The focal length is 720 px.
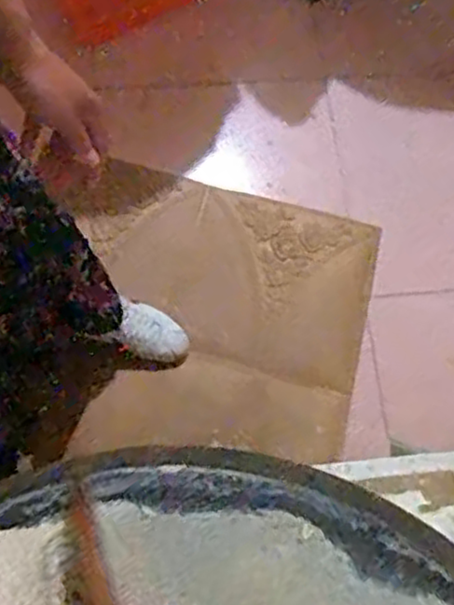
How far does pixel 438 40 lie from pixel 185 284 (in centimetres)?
71.5

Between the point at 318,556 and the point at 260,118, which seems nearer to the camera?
the point at 318,556

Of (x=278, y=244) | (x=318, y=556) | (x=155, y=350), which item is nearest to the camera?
(x=318, y=556)

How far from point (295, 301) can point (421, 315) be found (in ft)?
0.780

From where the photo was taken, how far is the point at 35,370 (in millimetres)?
920

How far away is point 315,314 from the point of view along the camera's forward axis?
4.218 feet

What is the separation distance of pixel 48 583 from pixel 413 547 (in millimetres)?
211

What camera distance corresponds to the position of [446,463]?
73.7 cm

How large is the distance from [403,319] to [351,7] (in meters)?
0.646

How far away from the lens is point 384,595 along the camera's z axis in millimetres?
429

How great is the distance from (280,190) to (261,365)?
14.13 inches

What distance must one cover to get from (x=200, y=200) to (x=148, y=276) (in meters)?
0.175

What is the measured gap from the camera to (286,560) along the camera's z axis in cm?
43.1

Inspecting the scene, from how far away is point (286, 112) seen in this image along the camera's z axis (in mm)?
1435

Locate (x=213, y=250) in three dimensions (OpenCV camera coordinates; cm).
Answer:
(-2.6, -9.8, 133.1)

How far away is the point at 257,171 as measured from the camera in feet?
4.619

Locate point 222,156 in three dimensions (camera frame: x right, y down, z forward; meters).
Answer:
(-0.009, -0.289, 1.403)

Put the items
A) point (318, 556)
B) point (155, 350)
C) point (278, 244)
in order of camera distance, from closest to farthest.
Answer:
point (318, 556), point (155, 350), point (278, 244)

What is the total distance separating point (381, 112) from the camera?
144.3cm

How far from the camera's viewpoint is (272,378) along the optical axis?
4.136 ft

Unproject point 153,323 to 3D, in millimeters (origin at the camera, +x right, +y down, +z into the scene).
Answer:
(-123, 32, 1200)

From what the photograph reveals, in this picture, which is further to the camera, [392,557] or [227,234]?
[227,234]

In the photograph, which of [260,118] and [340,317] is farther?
[260,118]
